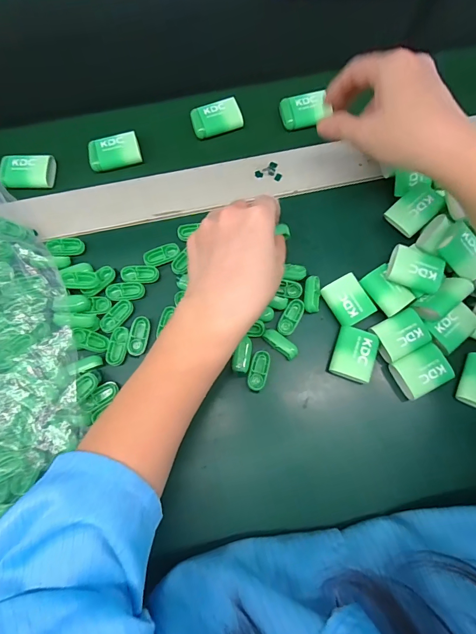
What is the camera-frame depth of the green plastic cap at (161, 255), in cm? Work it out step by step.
Opposite edges: (143, 262), (180, 249)
True size across the view ≈ 3.6 cm
Size in pixels = √((180 − 143)² + (262 − 249)²) = 39 px
Focal length ≈ 350 px
Depth = focal length × true size / size in pixels = 350 × 3.6 / 39 = 32.3 cm
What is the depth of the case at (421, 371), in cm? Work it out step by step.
Opposite edges: (397, 385), (447, 359)
True size across the view ≈ 4.8 cm
Size in pixels = √((447 − 397)² + (385 − 359)²) = 56 px
Depth = focal length × true size / size in pixels = 350 × 4.8 / 56 = 30.0 cm
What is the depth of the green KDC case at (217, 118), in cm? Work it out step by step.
Opposite edges: (192, 126), (240, 111)
True size across the view ≈ 5.4 cm
Size in pixels = √((240 − 192)² + (126 − 111)²) = 50 px
Depth = focal length × true size / size in pixels = 350 × 5.4 / 50 = 37.8 cm
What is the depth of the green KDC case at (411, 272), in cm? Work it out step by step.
Opposite edges: (389, 258), (442, 281)
True size across the view ≈ 5.0 cm
Size in pixels = √((442 − 389)² + (281 − 258)²) = 58 px
Depth = focal length × true size / size in pixels = 350 × 5.0 / 58 = 30.2 cm
